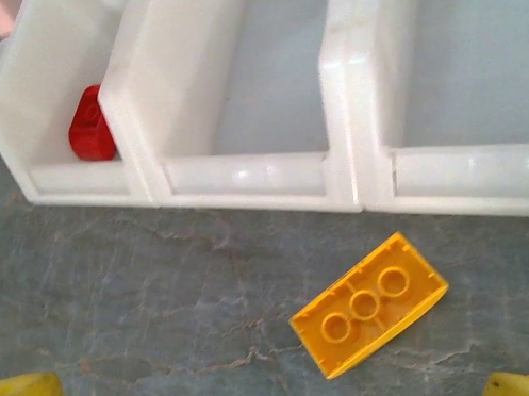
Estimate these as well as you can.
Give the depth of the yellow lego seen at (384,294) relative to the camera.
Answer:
179 mm.
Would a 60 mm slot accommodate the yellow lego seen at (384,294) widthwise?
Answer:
Yes.
